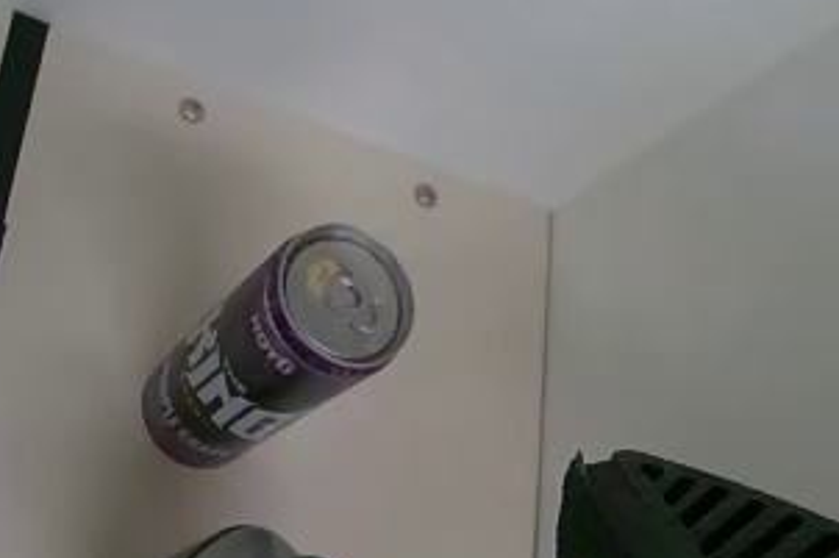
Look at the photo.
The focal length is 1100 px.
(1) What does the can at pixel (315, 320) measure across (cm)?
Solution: ~5.2 centimeters
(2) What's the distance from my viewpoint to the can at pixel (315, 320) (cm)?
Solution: ~38.1 centimeters
